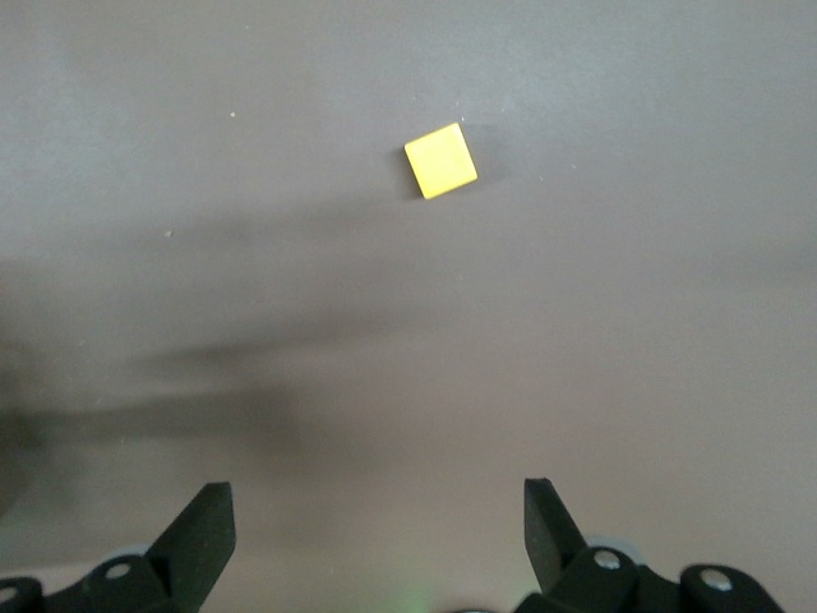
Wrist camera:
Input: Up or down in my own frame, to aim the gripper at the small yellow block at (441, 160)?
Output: up
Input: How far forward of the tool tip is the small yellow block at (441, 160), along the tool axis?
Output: 276 millimeters
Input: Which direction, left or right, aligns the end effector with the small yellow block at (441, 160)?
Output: right
